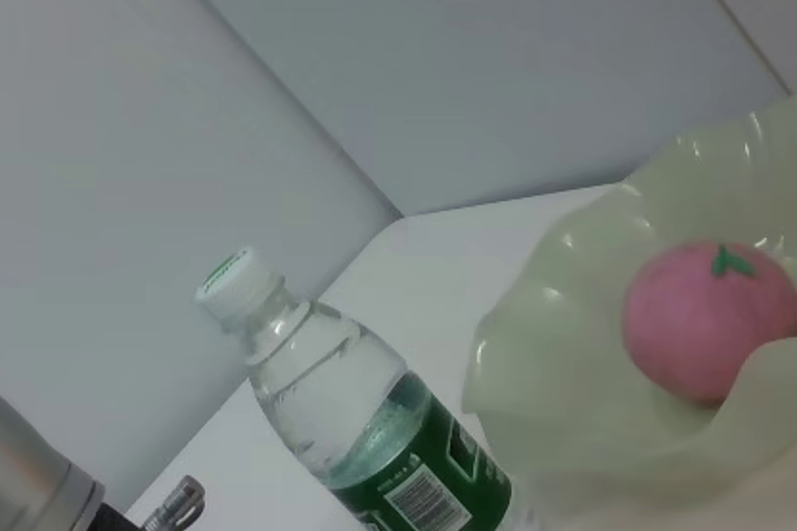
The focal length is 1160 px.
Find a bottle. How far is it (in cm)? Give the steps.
Pixel: (338, 392)
Edge pixels: (318, 477), (419, 380)
Size in the image = √((419 − 318)² + (477 − 380)²) = 140 px
Actual size ≈ 5.6 cm
Depth = focal length × actual size / size in the image = 1160 × 5.6 / 140 = 46.4 cm
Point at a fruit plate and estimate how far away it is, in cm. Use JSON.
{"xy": [554, 390], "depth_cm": 52.4}
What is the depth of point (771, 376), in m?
0.382
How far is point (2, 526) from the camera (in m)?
0.378
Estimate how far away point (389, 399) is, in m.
0.459
